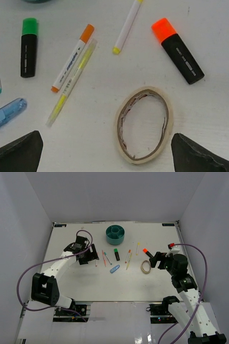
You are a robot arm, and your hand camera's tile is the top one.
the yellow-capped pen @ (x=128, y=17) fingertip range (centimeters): 28.9
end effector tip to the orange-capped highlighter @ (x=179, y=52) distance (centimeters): 23.1
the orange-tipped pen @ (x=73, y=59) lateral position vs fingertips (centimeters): left: 6.3
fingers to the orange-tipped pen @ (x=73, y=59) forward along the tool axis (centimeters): 22.7
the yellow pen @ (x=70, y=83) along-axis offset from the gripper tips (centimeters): 19.0
